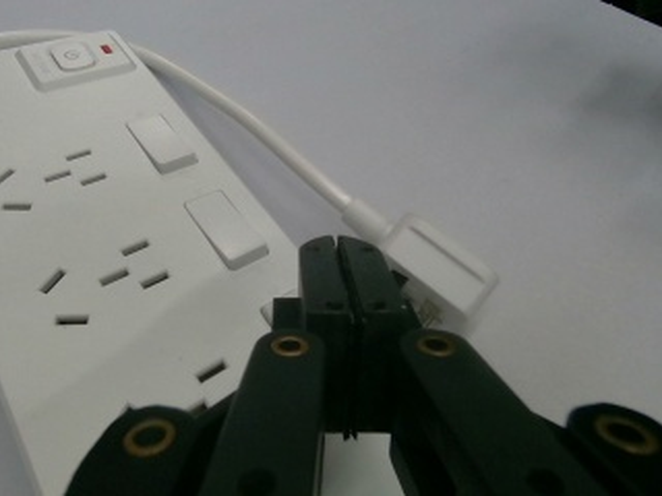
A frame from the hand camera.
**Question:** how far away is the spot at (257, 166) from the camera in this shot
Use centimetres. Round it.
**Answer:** Approx. 19 cm

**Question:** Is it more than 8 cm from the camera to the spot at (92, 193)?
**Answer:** Yes

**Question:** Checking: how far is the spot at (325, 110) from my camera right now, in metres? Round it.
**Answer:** Approx. 0.22 m

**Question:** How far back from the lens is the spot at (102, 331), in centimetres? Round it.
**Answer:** Approx. 11 cm

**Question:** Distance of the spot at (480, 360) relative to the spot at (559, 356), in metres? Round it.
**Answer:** Approx. 0.11 m

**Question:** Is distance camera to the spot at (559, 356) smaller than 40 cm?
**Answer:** Yes

